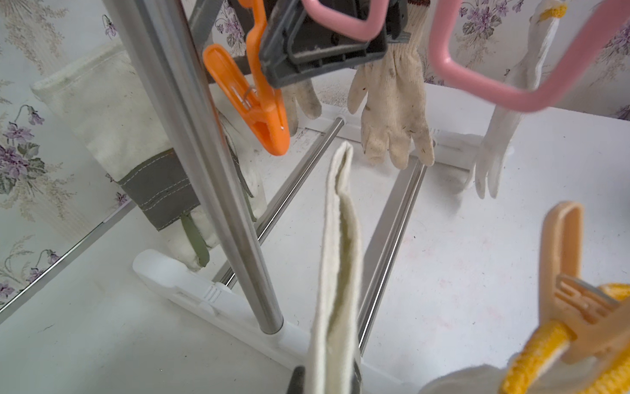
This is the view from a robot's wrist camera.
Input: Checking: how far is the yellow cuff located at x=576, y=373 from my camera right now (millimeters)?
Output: It's 84 millimeters away.
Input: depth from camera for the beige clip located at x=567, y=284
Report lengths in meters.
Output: Its depth is about 0.089 meters.
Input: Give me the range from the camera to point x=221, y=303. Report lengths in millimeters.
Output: Maybe 297 millimeters.
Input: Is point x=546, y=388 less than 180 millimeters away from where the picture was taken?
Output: yes
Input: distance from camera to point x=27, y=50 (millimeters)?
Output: It's roughly 360 millimeters from the lens.
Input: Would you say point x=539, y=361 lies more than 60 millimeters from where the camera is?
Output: yes
